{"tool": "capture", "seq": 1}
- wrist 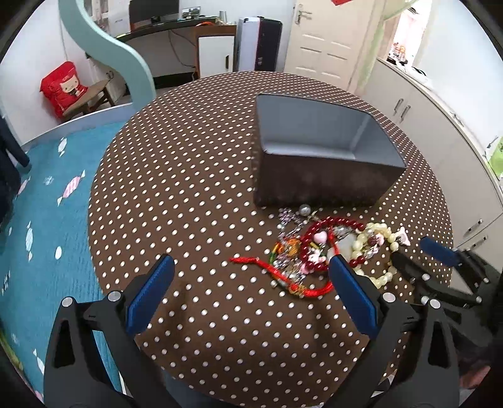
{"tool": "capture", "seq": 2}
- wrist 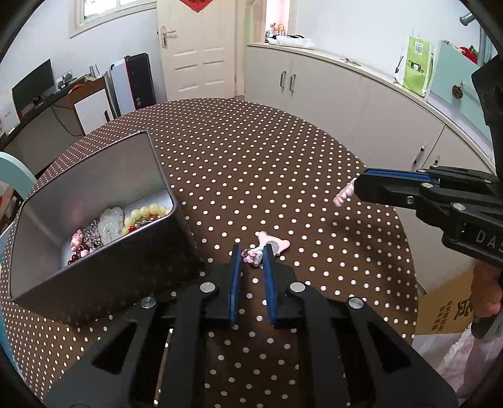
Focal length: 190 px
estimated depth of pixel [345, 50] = 839 mm
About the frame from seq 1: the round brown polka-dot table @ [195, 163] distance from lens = 202 mm
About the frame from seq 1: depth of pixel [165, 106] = 268 mm
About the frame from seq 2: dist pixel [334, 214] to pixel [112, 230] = 194 mm
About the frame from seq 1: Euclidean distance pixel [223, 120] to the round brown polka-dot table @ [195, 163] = 91 mm
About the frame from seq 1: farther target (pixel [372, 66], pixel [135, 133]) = pixel [372, 66]
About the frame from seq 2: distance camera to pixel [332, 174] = 193 mm
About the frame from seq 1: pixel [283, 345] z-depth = 115 mm
